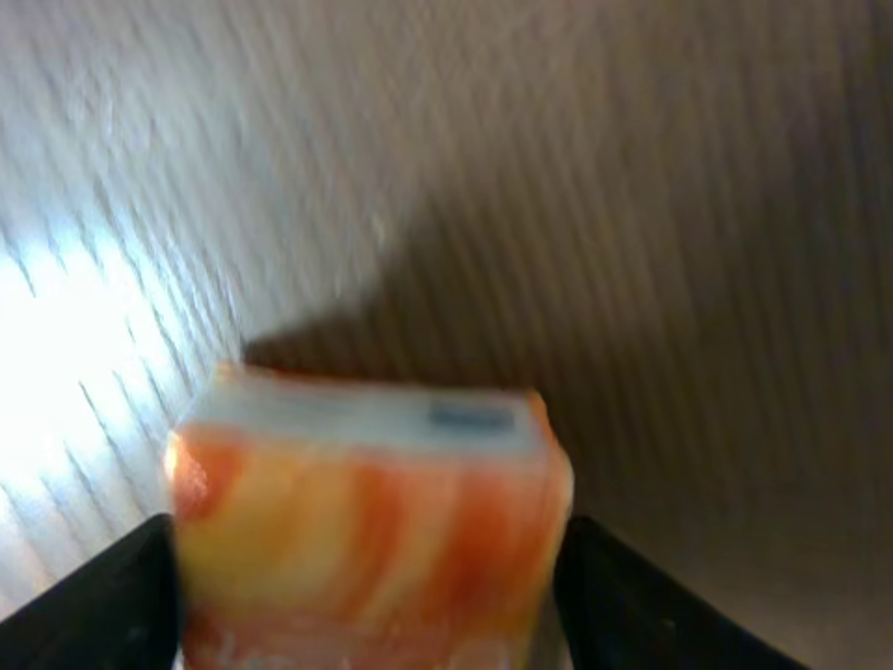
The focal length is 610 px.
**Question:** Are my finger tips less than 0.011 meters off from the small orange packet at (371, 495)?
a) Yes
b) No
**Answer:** b)

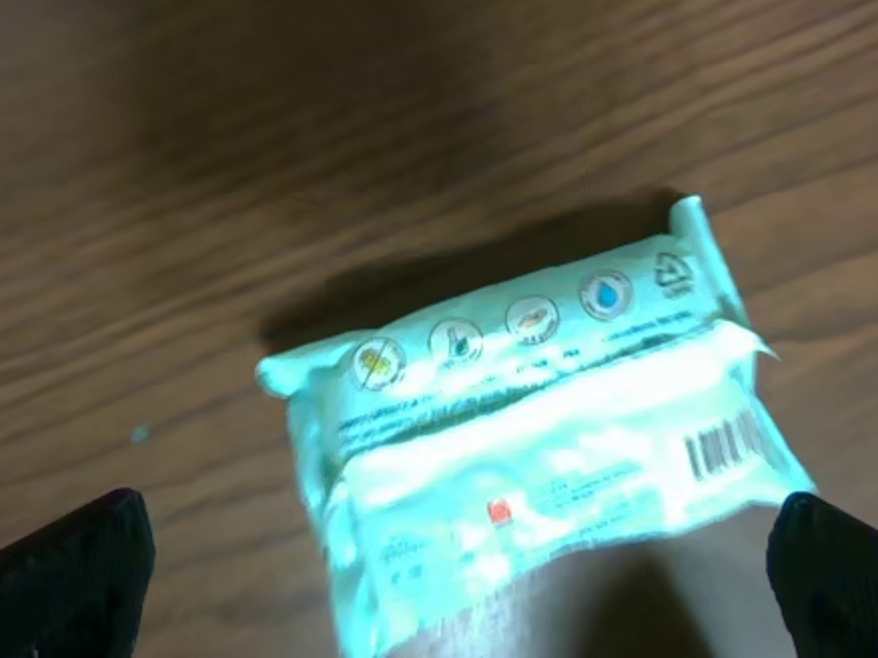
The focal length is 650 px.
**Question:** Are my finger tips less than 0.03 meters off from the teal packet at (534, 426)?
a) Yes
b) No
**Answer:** b)

